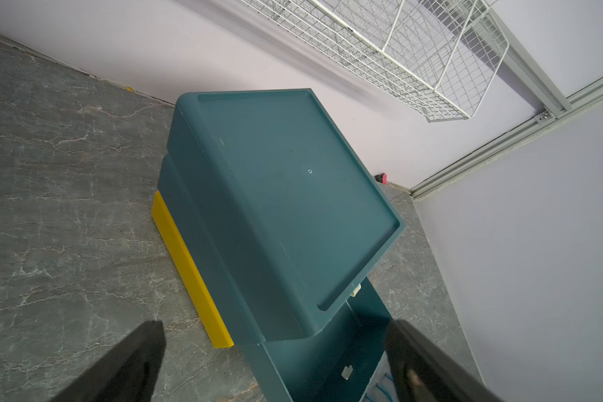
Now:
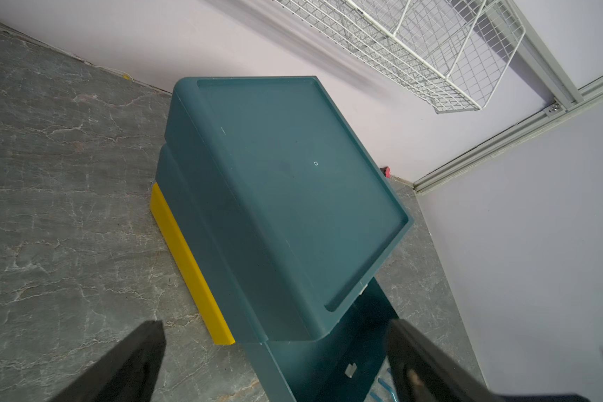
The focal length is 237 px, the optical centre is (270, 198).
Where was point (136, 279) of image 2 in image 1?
[138, 284]
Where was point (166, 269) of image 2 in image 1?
[167, 275]
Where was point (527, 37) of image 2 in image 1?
[512, 48]
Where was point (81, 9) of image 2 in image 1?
[88, 26]
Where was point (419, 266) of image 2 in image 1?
[416, 271]
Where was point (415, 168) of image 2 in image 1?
[411, 174]
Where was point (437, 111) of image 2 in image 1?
[429, 120]
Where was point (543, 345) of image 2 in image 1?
[541, 349]
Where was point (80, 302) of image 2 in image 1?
[84, 307]
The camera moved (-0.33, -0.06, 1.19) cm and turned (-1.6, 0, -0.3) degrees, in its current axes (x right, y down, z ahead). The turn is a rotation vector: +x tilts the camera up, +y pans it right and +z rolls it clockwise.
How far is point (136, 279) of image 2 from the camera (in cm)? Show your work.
Match in image 1: (138, 284)
Lens distortion: small
With the camera's turn undone = (138, 284) rotated by (1.6, 0, 0.3) degrees = (139, 276)
Parallax in x = 139 − 136 = 3 px, too small to triangulate
Depth ≈ 30.5 cm
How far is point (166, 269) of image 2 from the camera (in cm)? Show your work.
Match in image 1: (167, 275)
Lens distortion: small
With the camera's turn undone = (167, 275) rotated by (1.6, 0, 0.3) degrees = (168, 267)
Parallax in x = 168 − 166 = 2 px, too small to triangulate
Depth ≈ 32.7 cm
